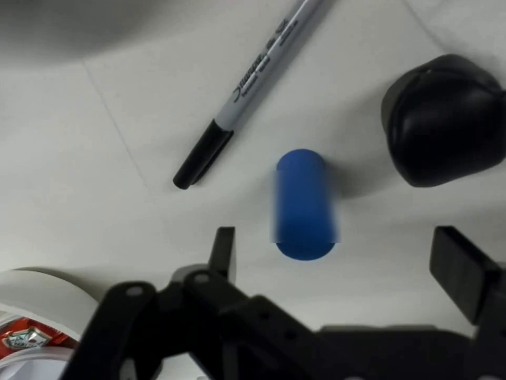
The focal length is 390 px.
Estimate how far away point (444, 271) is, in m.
0.150
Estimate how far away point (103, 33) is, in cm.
18.6
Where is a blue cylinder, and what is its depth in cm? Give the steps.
Location: (304, 211)
Opposite edges: (275, 204), (331, 204)
Span in the image = 331 − 275 = 56 px
Actual span ≈ 2.6 cm
Depth = focal length × actual span ÷ span in the image = 390 × 2.6 ÷ 56 = 18.1 cm
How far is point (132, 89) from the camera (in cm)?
20.2
